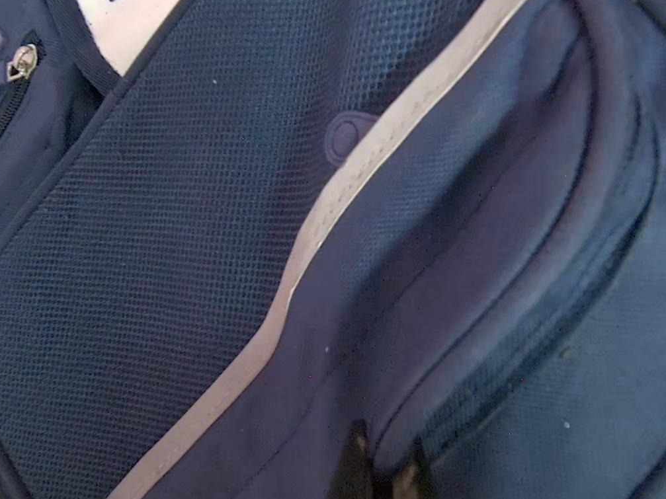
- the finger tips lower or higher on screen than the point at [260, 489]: higher
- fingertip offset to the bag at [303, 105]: left 2.3 cm, up 4.9 cm, forward 7.0 cm
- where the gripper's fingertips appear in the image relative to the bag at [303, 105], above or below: below
